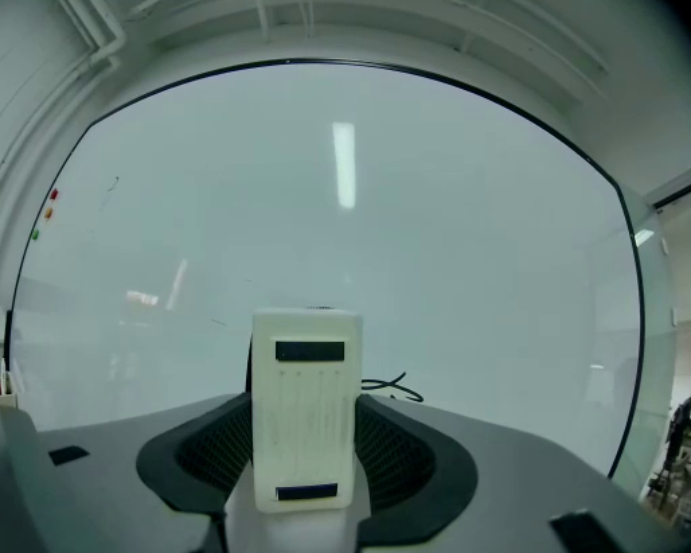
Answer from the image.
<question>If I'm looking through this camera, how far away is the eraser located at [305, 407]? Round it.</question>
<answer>About 8 cm</answer>
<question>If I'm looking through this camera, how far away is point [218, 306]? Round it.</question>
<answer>About 15 cm</answer>
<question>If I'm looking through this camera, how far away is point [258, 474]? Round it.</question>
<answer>About 6 cm</answer>
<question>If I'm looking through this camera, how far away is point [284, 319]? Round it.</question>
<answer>About 9 cm</answer>
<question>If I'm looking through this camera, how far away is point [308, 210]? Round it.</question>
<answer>About 18 cm</answer>
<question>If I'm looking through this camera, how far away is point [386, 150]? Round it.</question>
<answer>About 21 cm</answer>
